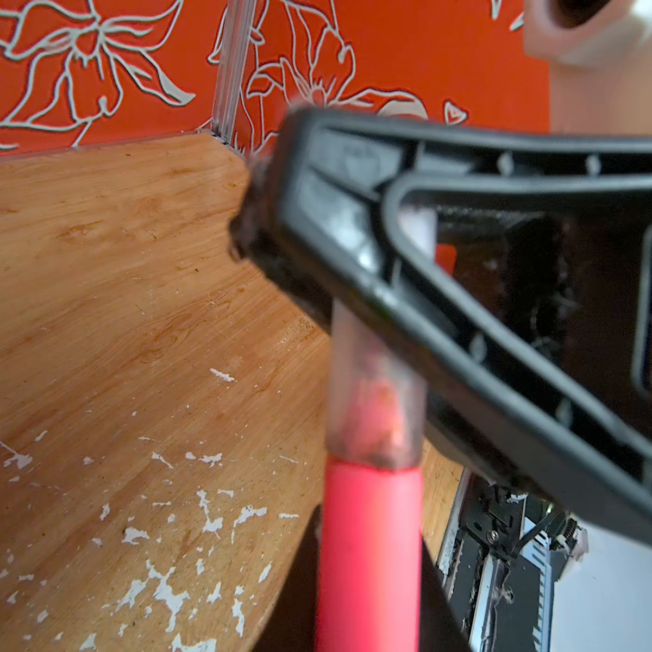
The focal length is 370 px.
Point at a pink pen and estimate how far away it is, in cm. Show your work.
Location: (370, 582)
Edge pixels: (325, 476), (421, 480)
Apparent size = sqrt((421 - 325)^2 + (480 - 476)^2) = 96 px
Actual size: about 1.5 cm
Depth = focal length * actual size / apparent size = 370 * 1.5 / 96 = 5.8 cm
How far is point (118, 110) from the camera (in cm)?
61.1
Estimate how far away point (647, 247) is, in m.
0.068
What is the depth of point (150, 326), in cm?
41.5
